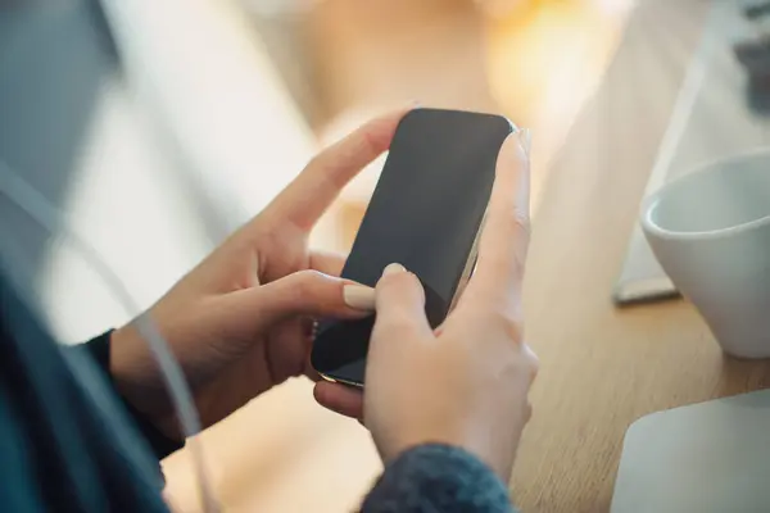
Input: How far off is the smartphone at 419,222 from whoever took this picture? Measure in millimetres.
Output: I'd estimate 519mm.
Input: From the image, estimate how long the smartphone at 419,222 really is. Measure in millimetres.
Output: It measures roughly 118mm.
